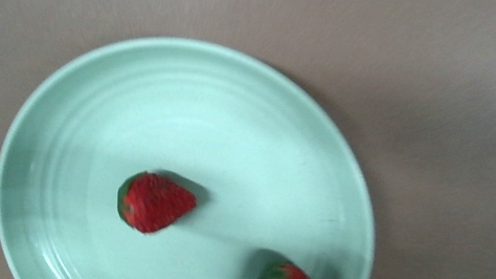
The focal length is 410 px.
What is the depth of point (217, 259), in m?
0.225
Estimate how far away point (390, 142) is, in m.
0.200
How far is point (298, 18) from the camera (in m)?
0.191
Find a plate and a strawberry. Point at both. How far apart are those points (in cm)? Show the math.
Plate: pixel (196, 111), depth: about 20.5 cm
Strawberry: pixel (152, 202), depth: about 20.1 cm
Gap in the image plane: about 5.0 cm
Depth gap = 20.5 - 20.1 = 0.4 cm
Total distance = sqrt(gap in the image plane^2 + depth gap^2) = sqrt(5.0^2 + 0.4^2) = 5.0 cm
